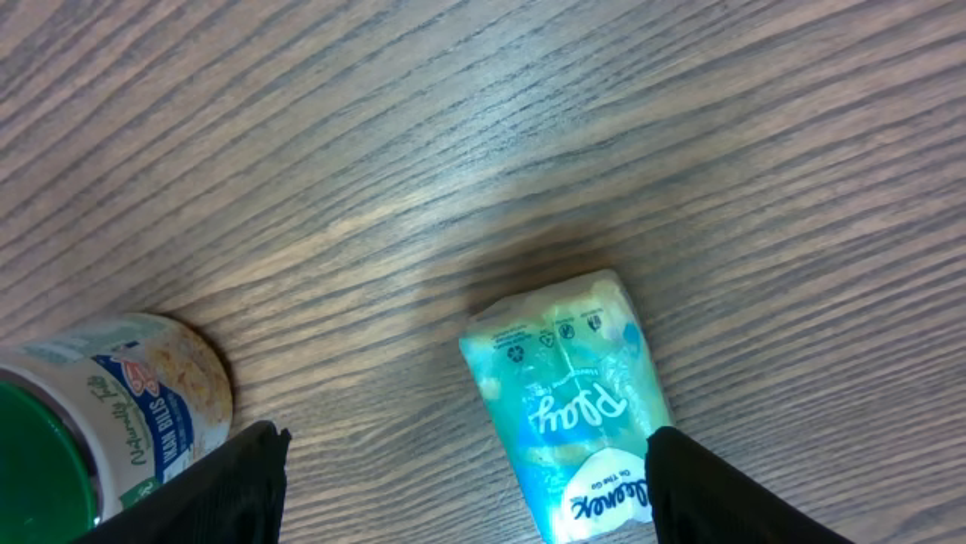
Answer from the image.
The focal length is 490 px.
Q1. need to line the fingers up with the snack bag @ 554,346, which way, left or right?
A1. Right

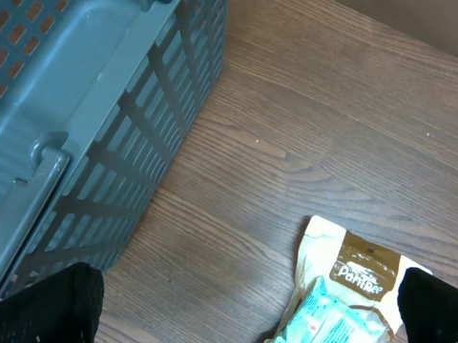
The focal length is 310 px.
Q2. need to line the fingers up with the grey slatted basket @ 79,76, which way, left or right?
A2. Left

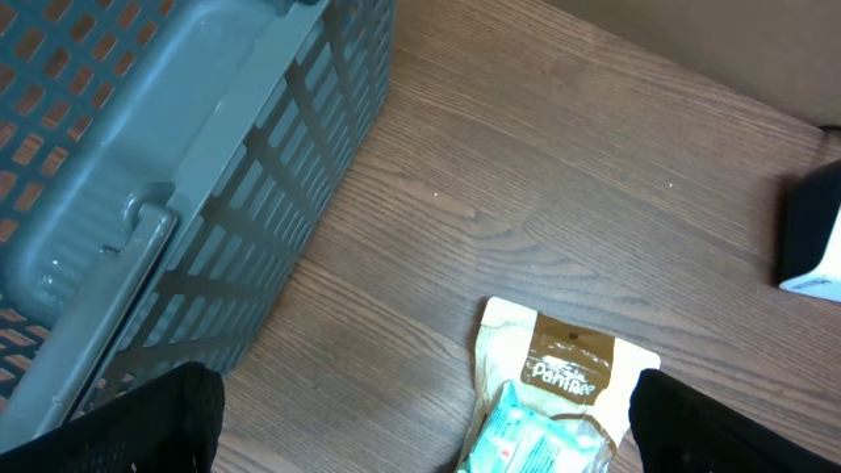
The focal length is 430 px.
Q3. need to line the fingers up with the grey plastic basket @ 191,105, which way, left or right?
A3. Left

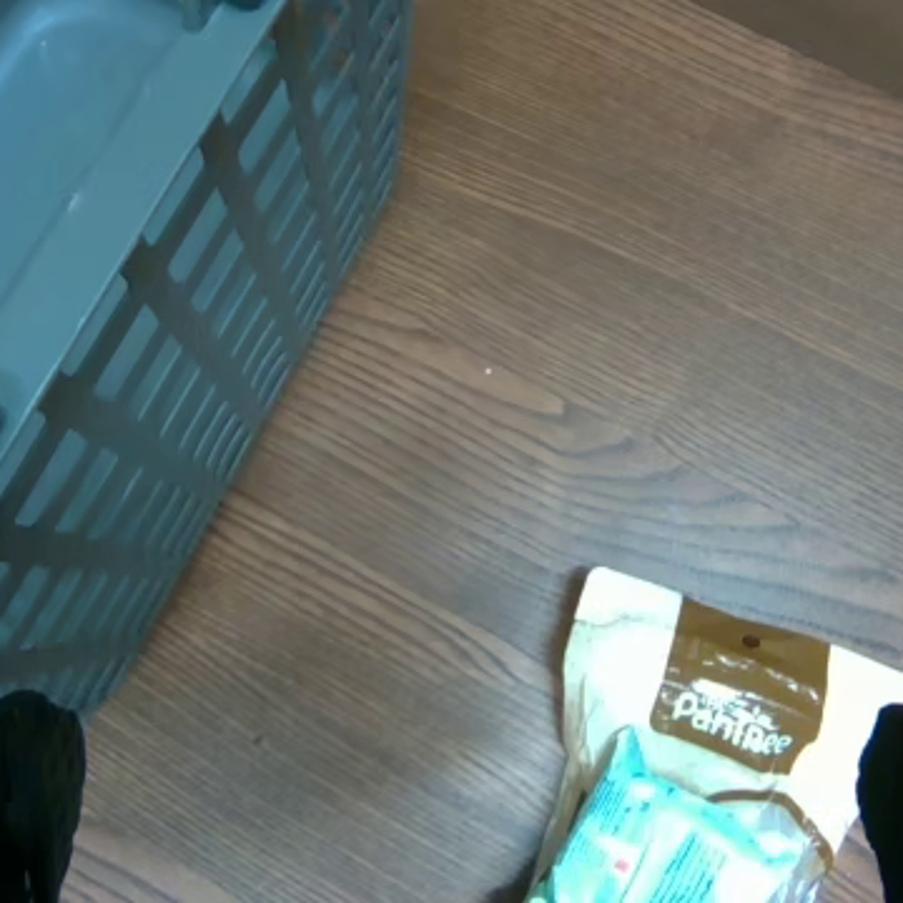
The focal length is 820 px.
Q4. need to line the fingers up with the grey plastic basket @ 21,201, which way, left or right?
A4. Left

